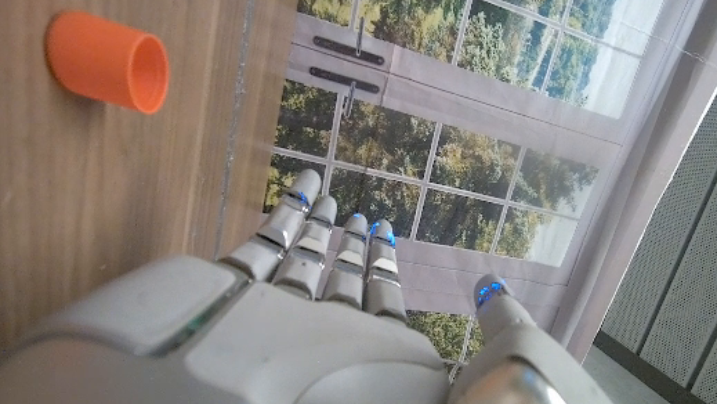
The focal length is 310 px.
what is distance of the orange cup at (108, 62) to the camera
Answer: It's roughly 4.8 in from the lens.
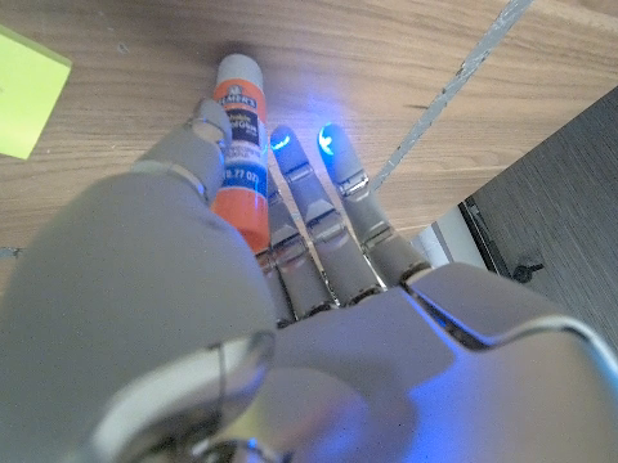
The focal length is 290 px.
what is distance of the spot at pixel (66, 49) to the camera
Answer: It's roughly 5.5 in from the lens.
